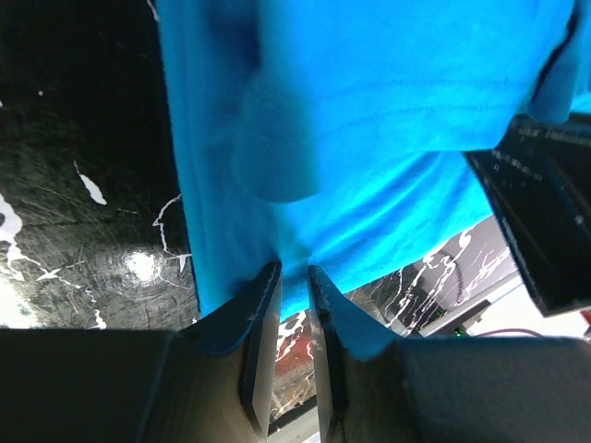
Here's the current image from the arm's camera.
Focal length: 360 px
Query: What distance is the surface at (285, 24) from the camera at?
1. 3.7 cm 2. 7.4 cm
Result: 2
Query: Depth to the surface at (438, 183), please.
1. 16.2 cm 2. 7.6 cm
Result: 1
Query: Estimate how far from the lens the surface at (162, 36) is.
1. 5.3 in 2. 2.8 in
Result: 2
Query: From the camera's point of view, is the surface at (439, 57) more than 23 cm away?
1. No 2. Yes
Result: 1
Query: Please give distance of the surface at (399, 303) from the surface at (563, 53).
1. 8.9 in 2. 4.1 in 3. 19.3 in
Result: 1
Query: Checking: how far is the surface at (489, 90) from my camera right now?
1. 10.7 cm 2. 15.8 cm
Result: 1
